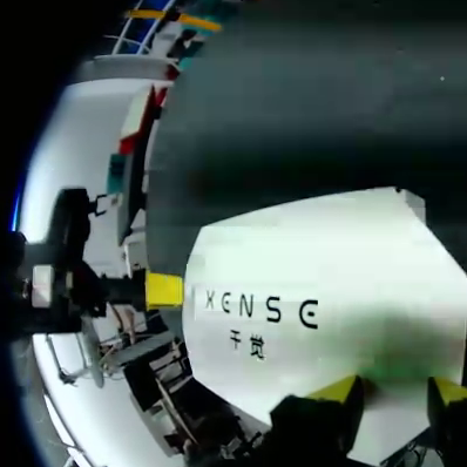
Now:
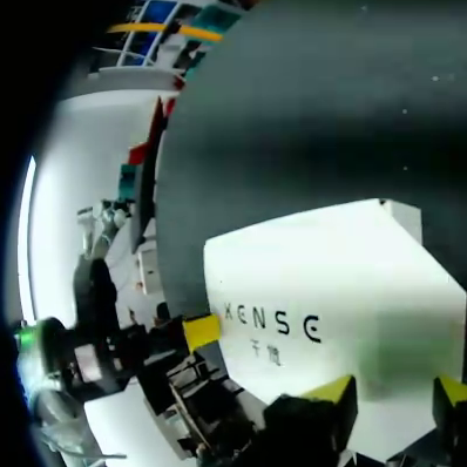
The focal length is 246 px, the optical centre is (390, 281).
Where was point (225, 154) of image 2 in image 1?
[224, 143]
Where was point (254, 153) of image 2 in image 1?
[255, 142]
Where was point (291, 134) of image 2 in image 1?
[297, 125]
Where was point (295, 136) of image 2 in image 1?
[301, 127]
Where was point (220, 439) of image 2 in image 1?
[205, 434]
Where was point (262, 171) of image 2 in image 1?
[264, 161]
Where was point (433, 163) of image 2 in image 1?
[442, 162]
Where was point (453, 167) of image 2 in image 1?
[461, 166]
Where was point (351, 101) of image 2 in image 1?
[361, 96]
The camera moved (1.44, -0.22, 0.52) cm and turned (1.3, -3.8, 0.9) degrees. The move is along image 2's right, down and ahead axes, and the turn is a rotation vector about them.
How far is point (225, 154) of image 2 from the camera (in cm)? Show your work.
Match in image 1: (224, 143)
Lens distortion: too large to triangulate
Depth ≈ 21.4 cm
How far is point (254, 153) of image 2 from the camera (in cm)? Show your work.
Match in image 1: (255, 142)
Lens distortion: too large to triangulate
Depth ≈ 19.0 cm
